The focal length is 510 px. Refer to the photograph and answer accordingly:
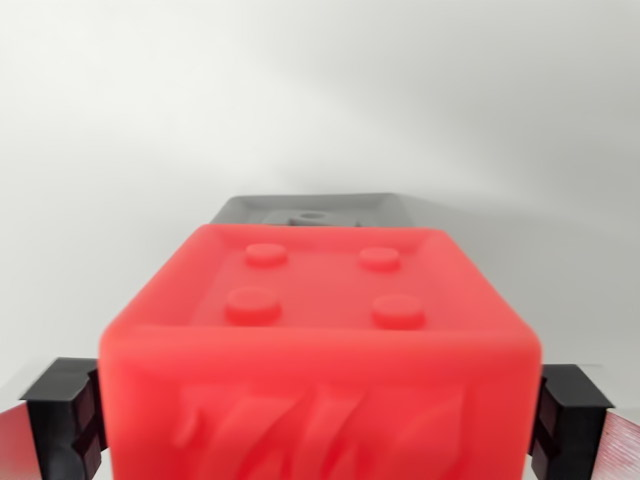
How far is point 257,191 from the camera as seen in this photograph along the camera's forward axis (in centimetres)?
16.3

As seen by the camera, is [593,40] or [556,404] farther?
[593,40]

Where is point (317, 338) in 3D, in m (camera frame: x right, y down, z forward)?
(-0.001, 0.012, 0.065)

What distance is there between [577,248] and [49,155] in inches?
6.78

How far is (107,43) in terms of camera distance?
150mm

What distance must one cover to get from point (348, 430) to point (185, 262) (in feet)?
0.130

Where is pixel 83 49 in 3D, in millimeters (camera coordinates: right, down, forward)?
(-72, -57, 151)

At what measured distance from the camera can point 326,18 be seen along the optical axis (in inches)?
5.84

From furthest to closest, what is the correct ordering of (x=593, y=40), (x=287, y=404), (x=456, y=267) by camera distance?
1. (x=593, y=40)
2. (x=456, y=267)
3. (x=287, y=404)

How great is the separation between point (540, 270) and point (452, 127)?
0.057 m

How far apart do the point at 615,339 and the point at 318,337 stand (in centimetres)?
15.3

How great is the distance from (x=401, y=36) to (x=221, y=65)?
5.4 cm

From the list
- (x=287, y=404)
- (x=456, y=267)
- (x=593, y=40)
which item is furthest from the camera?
(x=593, y=40)

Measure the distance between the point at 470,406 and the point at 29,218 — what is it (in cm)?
15.5

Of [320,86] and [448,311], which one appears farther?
[320,86]

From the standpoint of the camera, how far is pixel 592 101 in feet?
0.509

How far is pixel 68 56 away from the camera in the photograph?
5.96 inches

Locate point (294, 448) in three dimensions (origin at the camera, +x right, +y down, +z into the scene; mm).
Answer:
(-4, 27, 68)

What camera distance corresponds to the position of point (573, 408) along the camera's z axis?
88 millimetres

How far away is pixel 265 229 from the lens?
10.2 centimetres

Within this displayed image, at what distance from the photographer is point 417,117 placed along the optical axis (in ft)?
0.513

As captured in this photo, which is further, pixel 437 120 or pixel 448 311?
pixel 437 120

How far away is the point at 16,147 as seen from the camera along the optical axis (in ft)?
0.522
